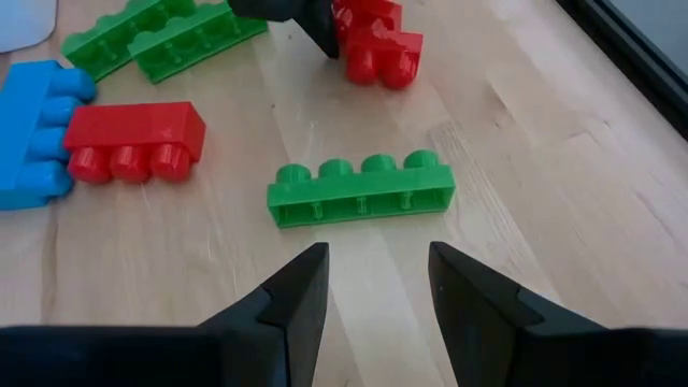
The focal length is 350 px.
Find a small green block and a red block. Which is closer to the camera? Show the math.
Small green block: pixel (94, 48), depth ≈ 31.3 cm
Red block: pixel (130, 141), depth ≈ 26.0 cm
Compare the depths: 26.0 < 31.3
Closer to the camera: red block
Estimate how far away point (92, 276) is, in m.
0.249
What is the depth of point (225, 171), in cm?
28.1
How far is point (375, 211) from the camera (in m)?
0.253
